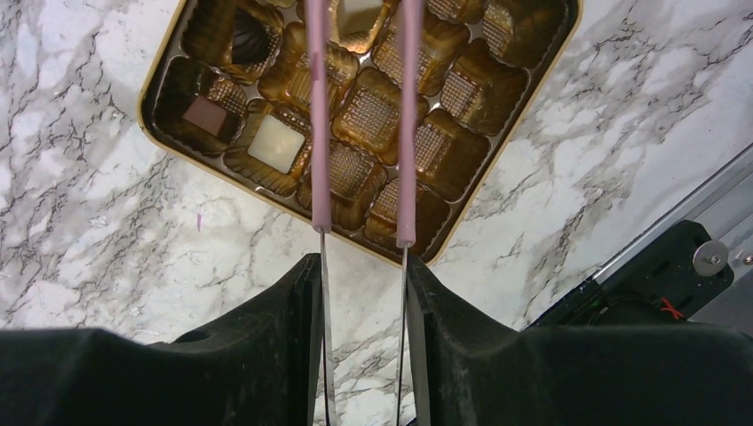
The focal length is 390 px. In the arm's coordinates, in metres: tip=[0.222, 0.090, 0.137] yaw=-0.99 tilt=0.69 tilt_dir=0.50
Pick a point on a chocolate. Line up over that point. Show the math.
Chocolate: at (249, 33)
Where the gripper would land: (362, 221)
Offset right in the picture ≈ -0.061 m
Offset up in the picture ≈ 0.108 m
Picture right, in the arm's axes = (cos(yaw), sin(yaw)) = (cos(-0.99), sin(-0.99)) = (0.549, -0.836)
Picture up, in the arm's axes = (-sin(yaw), cos(yaw)) = (0.836, 0.549)
Move = offset right × picture right + offset up × picture up = -0.061 × (0.549, -0.836) + 0.108 × (0.836, 0.549) = (0.057, 0.110) m
Goal = tip + move = (0.222, 0.090) + (0.057, 0.110) = (0.279, 0.200) m
Length of the move = √(0.057² + 0.110²) = 0.124 m
Lined up already (within 0.02 m)? 0.124 ≥ 0.02, so no
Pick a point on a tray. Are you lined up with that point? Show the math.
Tray: at (474, 86)
Where the gripper would land: (362, 221)
Offset right in the picture ≈ 0.076 m
Offset up in the picture ≈ 0.082 m
Picture right, in the arm's axes = (cos(yaw), sin(yaw)) = (cos(-0.99), sin(-0.99)) = (0.549, -0.836)
Picture up, in the arm's axes = (-sin(yaw), cos(yaw)) = (0.836, 0.549)
Move = offset right × picture right + offset up × picture up = 0.076 × (0.549, -0.836) + 0.082 × (0.836, 0.549) = (0.110, -0.019) m
Goal = tip + move = (0.222, 0.090) + (0.110, -0.019) = (0.332, 0.071) m
Length of the move = √(0.110² + (-0.019)²) = 0.112 m
Lined up (within 0.02 m)? 0.112 ≥ 0.02, so no
